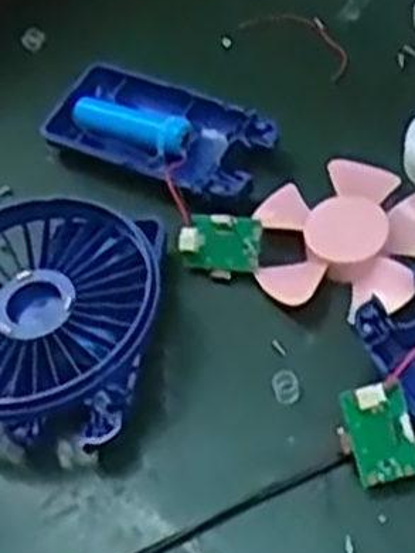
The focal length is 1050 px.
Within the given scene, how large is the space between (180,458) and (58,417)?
4.3cm

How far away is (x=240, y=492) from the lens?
34.1 centimetres

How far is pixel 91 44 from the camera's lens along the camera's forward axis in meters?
0.502

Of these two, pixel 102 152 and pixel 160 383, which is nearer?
pixel 160 383

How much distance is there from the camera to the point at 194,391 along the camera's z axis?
0.376m

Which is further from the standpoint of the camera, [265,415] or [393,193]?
[393,193]

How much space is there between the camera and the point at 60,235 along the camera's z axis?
0.398 meters

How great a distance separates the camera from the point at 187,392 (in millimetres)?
377

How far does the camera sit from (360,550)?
0.323 meters

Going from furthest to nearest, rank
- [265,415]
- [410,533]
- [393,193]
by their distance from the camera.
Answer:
[393,193] > [265,415] > [410,533]

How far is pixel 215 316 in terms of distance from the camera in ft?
1.281

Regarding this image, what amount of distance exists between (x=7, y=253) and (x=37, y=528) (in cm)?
11.0

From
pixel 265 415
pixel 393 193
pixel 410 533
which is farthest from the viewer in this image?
pixel 393 193

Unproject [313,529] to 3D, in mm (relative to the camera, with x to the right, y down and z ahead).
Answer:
(34, 80, 330)

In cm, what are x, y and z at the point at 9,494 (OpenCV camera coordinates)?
(-6.6, 7.3, 36.1)

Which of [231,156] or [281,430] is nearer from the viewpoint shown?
[281,430]

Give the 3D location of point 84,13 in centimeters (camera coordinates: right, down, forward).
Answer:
(-5.7, -12.3, 49.5)

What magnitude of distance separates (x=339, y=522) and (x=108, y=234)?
13.2 centimetres

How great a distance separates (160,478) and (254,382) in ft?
0.151

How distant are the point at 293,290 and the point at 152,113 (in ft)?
0.352

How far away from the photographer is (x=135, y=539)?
341 millimetres

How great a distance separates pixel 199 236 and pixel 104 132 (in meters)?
0.072

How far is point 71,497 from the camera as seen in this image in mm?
354
